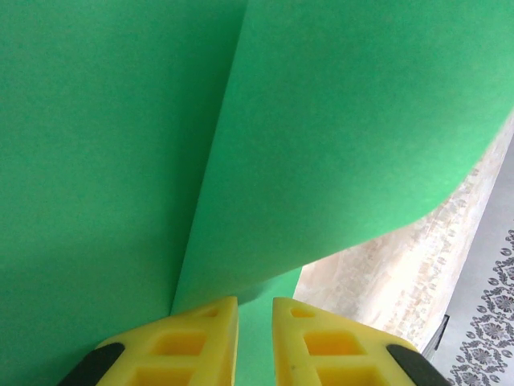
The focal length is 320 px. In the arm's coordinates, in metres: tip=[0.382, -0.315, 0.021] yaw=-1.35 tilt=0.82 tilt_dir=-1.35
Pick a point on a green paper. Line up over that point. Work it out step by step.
Green paper: pixel (113, 84)
Spot straight below the gripper: (245, 304)
Error right in the picture ≈ -0.027 m
Error up in the picture ≈ 0.066 m
Picture right, in the arm's axes = (cos(yaw), sin(yaw)) = (cos(-1.35), sin(-1.35)) = (0.219, -0.976)
Picture up, in the arm's axes = (-sin(yaw), cos(yaw)) = (0.976, 0.219)
Move = error right × picture right + error up × picture up = -0.027 × (0.219, -0.976) + 0.066 × (0.976, 0.219) = (0.059, 0.041) m
Target = tip + move = (0.382, -0.315) + (0.059, 0.041) = (0.441, -0.274) m
Length of the move = √(0.059² + 0.041²) = 0.072 m
Already lined up (within 0.02 m)? 0.072 ≥ 0.02, so no
